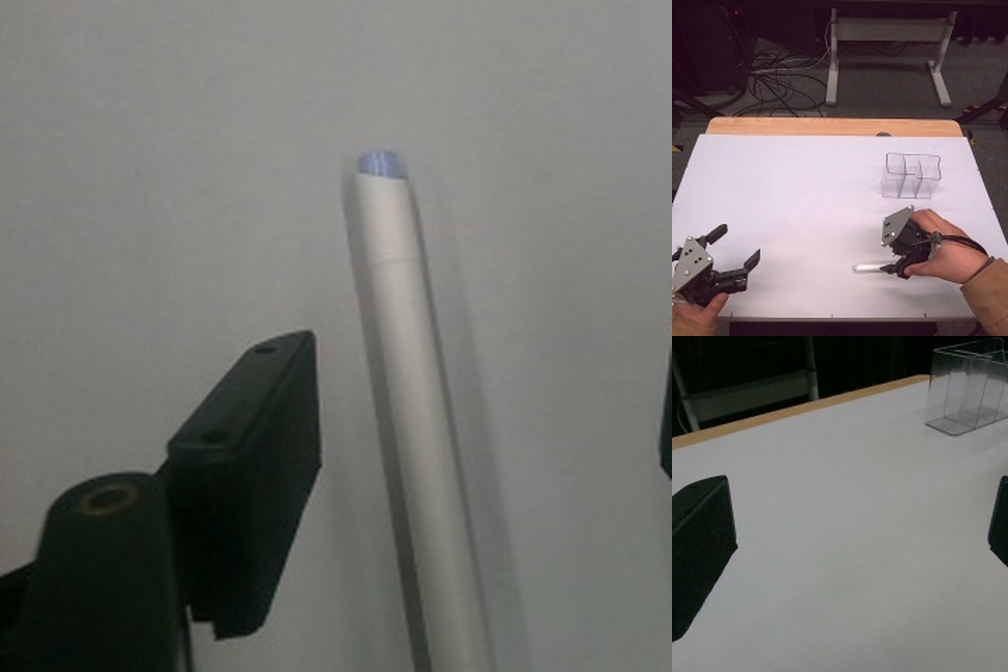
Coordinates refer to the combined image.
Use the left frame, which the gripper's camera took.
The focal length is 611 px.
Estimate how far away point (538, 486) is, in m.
0.149
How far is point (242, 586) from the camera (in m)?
0.072
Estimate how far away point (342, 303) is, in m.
0.152
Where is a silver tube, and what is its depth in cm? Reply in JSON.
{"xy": [415, 421], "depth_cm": 14.6}
